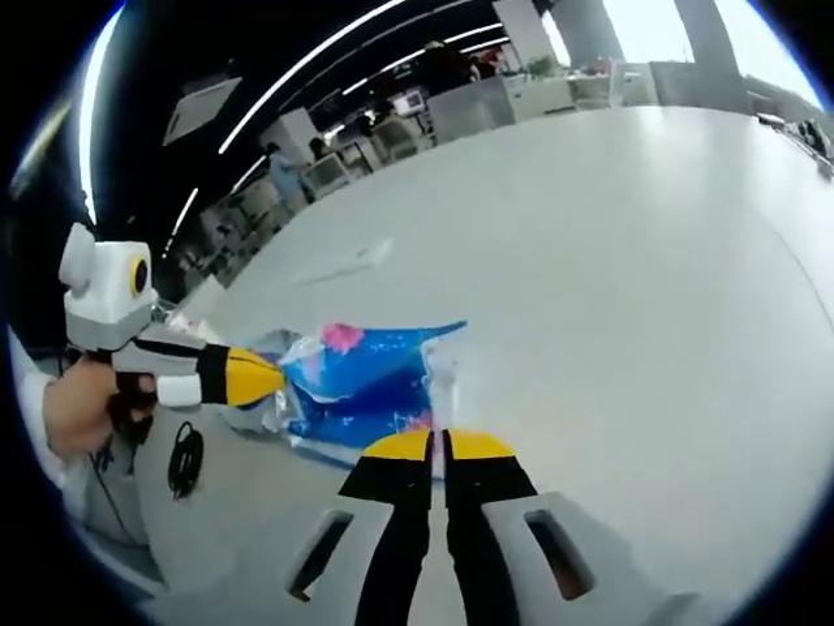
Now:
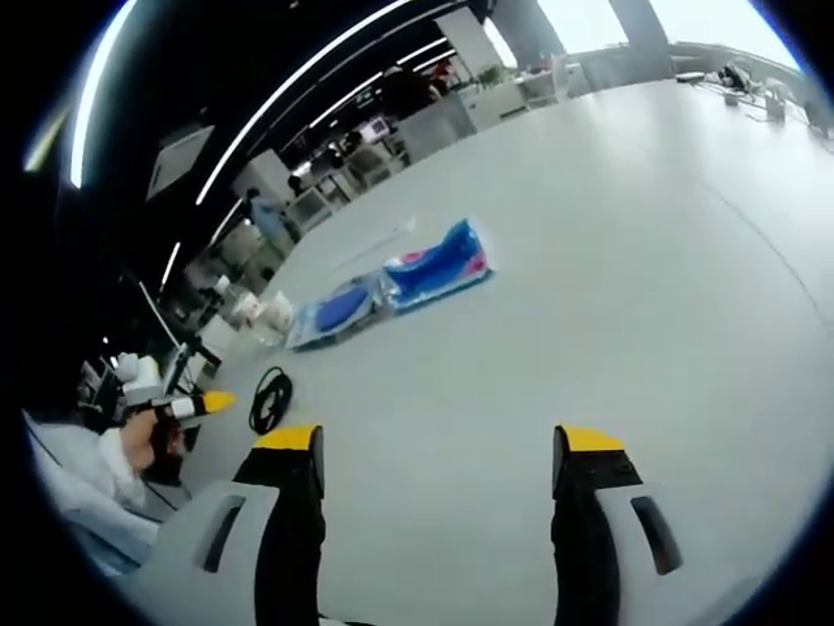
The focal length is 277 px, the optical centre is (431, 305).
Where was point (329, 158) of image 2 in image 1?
[360, 125]
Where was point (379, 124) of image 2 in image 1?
[415, 98]
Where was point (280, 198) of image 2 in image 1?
[303, 159]
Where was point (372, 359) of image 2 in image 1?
[260, 501]
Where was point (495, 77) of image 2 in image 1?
[546, 70]
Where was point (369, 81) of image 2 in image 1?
[415, 54]
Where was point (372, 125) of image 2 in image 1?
[407, 98]
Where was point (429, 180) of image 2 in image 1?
[436, 178]
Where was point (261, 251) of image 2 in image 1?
[275, 208]
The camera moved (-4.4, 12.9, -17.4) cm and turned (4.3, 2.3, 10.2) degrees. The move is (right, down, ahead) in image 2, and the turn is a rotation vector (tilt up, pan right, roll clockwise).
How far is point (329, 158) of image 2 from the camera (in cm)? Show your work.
In image 1: (360, 125)
Lens distortion: too large to triangulate
Depth by eye ≈ 311.5 cm
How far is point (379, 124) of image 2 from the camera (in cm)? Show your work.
In image 1: (415, 98)
Lens distortion: too large to triangulate
Depth by eye ≈ 289.5 cm
